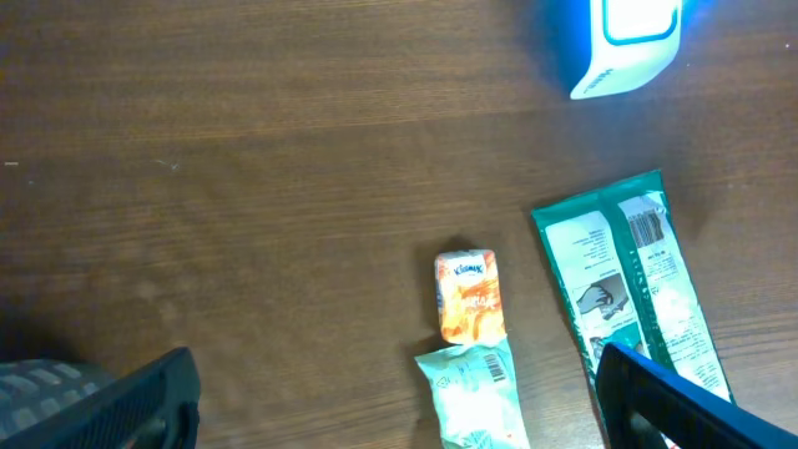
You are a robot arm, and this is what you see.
Prompt: Compared with 10 cm, is the orange packet seen at <466, 273> narrower?
[A] No
[B] Yes
Response: [B] Yes

Prompt: Tell me if the pale green packet seen at <469, 372> is up or down from the orange packet seen at <466, 273> in this photo.
[A] down
[B] up
Response: [A] down

